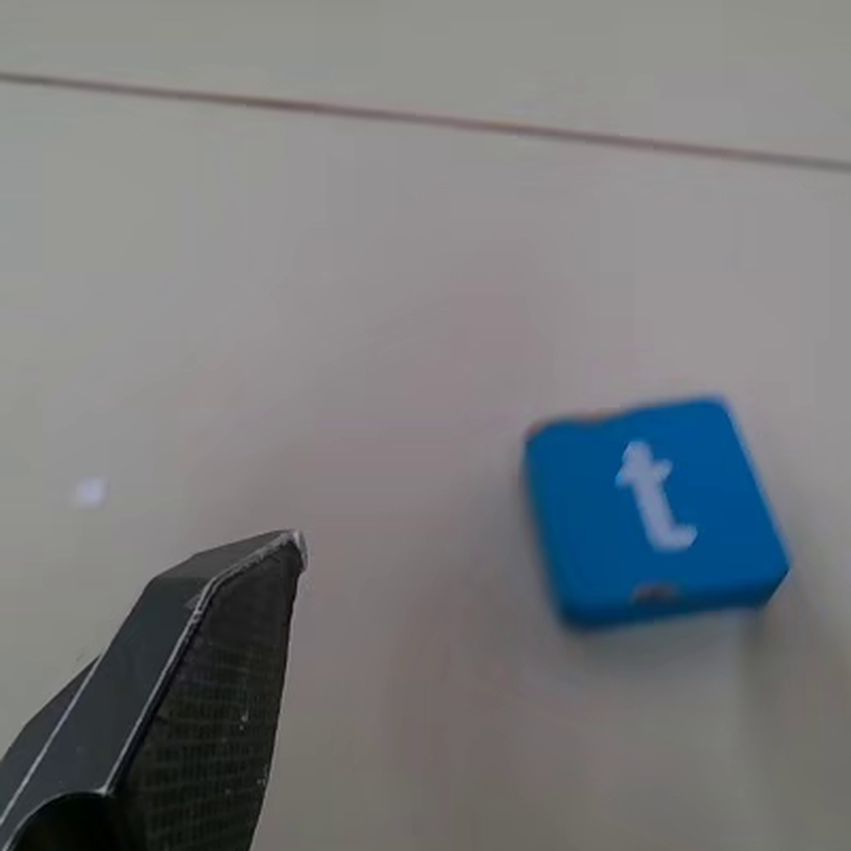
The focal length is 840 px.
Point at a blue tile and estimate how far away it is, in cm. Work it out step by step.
Pixel: (654, 525)
Opposite edges: (539, 532), (763, 496)
Size in the image = √((763 - 539)² + (532 - 496)²) = 227 px
True size ≈ 2.9 cm
Depth = focal length · true size / size in the image = 840 · 2.9 / 227 = 10.7 cm
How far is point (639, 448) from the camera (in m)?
0.11
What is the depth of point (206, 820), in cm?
6.9
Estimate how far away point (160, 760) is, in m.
0.06
